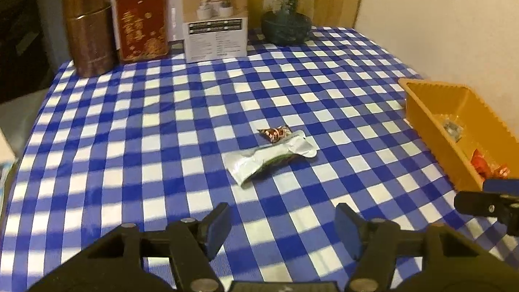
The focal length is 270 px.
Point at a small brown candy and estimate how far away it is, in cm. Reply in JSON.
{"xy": [274, 132], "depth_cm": 38.1}
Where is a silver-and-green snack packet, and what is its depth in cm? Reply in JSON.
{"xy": [270, 159], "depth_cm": 33.0}
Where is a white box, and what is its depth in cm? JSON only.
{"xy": [215, 15], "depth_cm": 48.7}
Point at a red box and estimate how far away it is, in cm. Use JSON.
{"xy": [142, 24], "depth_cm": 46.5}
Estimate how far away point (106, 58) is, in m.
0.46
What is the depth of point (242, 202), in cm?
31.1
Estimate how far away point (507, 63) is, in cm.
39.6
